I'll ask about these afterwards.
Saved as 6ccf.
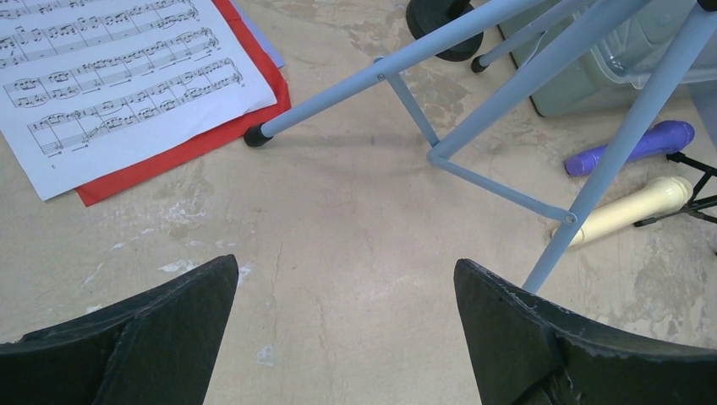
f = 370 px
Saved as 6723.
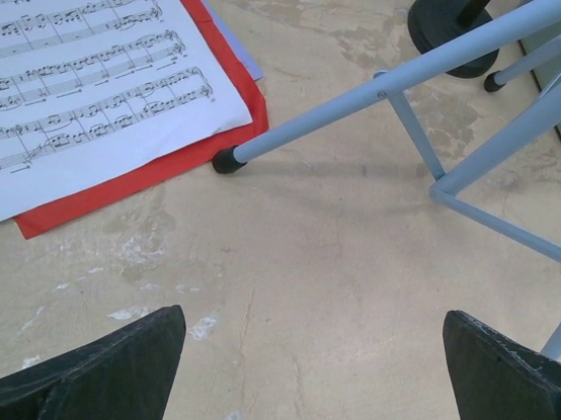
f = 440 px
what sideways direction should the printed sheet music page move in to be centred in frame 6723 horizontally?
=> right
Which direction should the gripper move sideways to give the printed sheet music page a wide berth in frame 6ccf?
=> right
